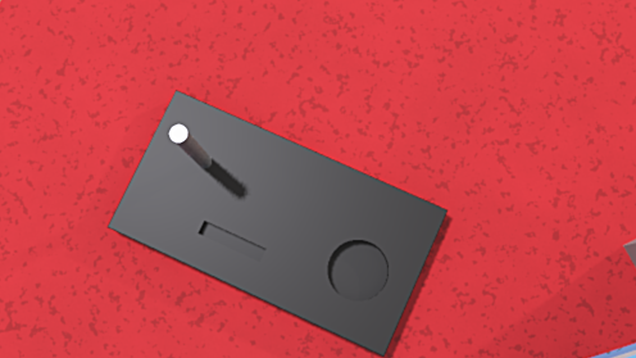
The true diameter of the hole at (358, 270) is 27 millimeters.
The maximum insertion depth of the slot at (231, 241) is 4 millimeters.
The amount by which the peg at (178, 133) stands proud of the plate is 51 millimeters.
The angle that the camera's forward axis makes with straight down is 11°.
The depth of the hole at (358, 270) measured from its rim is 6 millimeters.
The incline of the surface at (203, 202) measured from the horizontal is 0°.
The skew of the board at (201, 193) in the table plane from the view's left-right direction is 25°.
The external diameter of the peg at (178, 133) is 6 millimeters.
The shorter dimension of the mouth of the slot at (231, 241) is 6 millimeters.
